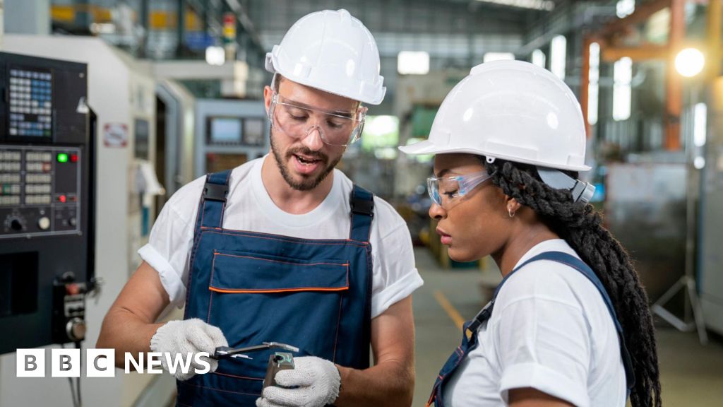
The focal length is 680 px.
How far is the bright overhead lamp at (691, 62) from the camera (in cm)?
595.7
